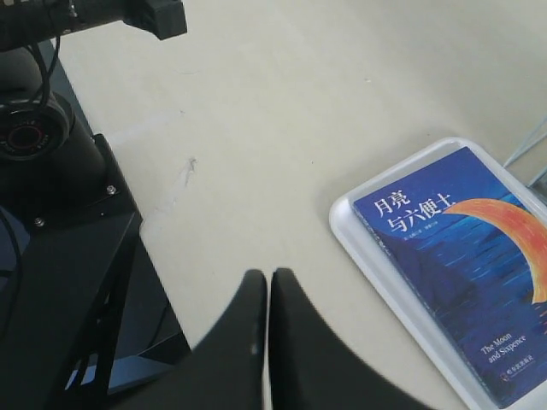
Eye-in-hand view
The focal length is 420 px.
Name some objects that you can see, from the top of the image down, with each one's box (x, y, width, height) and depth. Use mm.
white plastic tray: [330, 138, 217, 272], 427 mm
blue book: [353, 148, 194, 260], 399 mm

